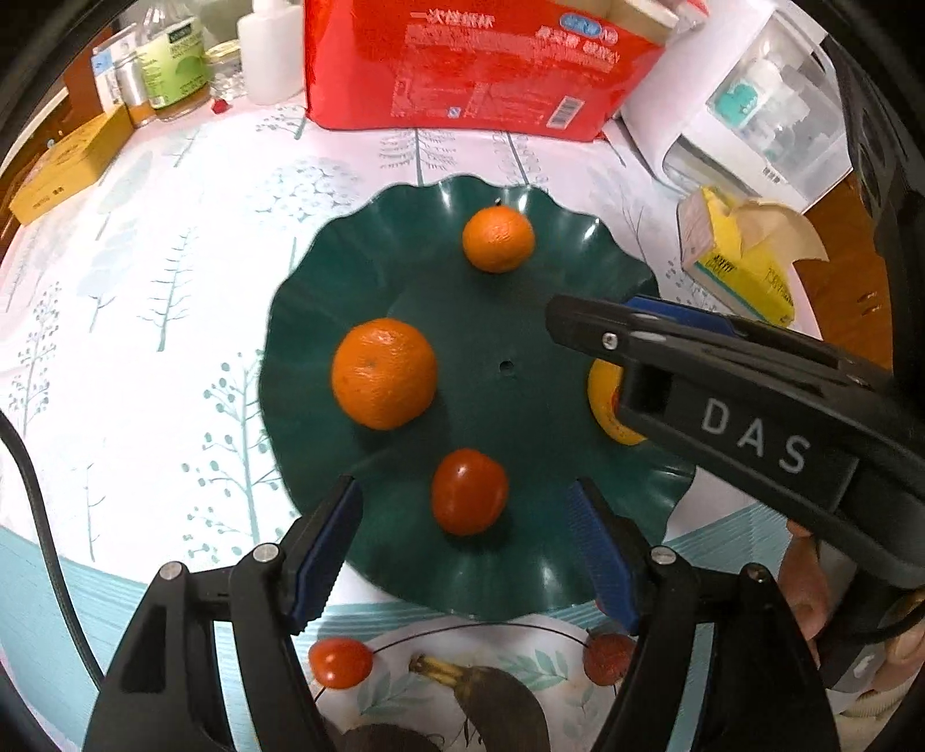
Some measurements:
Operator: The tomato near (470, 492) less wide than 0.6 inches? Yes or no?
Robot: no
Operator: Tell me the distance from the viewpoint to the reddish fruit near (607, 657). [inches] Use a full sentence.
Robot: The distance from the camera to the reddish fruit near (607, 657) is 5.3 inches.
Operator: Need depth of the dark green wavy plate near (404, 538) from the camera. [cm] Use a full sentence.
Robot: Along the camera's viewing axis, the dark green wavy plate near (404, 538) is 14.2 centimeters out.
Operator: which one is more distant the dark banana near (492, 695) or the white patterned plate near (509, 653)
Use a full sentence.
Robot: Of the dark banana near (492, 695) and the white patterned plate near (509, 653), the more distant from the viewpoint is the white patterned plate.
